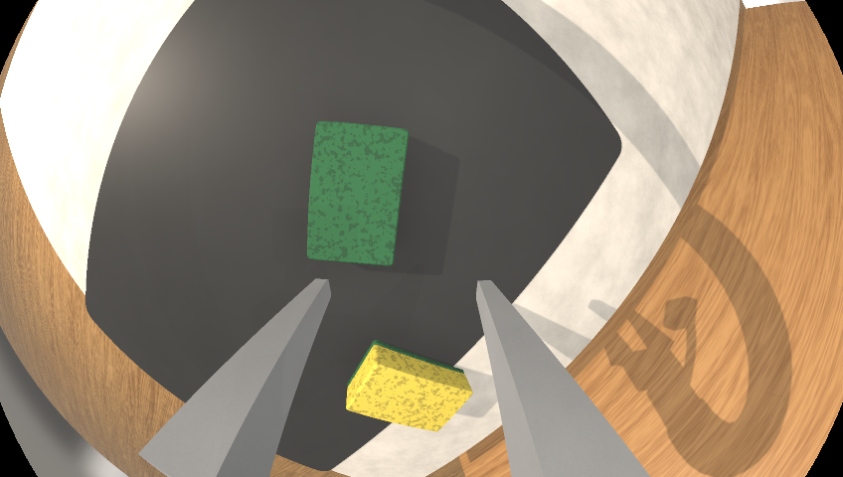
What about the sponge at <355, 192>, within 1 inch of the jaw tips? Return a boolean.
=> false
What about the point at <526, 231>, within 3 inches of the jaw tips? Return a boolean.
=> false
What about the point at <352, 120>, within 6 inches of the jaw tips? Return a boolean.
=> true
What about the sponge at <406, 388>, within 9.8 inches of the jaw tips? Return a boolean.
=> true
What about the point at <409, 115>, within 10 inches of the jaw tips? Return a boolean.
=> true
